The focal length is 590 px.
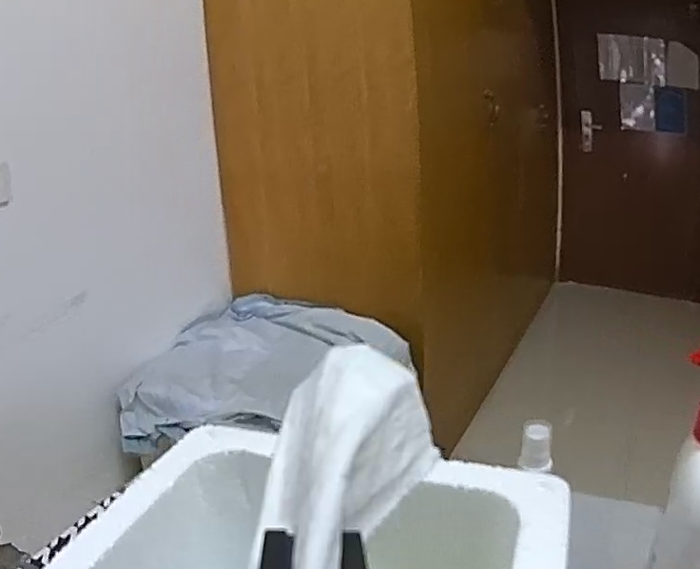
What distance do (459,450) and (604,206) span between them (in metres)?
2.312

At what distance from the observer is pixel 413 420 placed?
0.144 meters

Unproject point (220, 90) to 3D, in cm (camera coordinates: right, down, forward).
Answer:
(-34.6, -54.8, 153.4)

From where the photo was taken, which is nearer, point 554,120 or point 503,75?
point 503,75

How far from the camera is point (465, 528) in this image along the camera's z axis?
22.3cm

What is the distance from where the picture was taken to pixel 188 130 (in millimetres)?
1485

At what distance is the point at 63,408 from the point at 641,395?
212.0 cm

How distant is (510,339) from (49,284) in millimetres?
1928

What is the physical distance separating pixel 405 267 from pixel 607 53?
8.954ft

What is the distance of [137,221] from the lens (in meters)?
1.350

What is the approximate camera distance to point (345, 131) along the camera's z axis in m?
1.409

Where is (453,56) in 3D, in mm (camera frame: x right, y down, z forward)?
(290, -646, 1535)

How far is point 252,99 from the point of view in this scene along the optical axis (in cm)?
149.7

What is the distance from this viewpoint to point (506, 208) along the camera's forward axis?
87.88 inches

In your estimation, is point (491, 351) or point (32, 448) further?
point (491, 351)

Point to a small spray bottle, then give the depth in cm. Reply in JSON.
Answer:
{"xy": [535, 442], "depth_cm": 32.4}

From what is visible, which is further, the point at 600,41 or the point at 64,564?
the point at 600,41

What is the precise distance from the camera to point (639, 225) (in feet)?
11.152

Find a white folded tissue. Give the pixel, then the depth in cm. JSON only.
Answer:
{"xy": [346, 452], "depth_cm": 12.5}
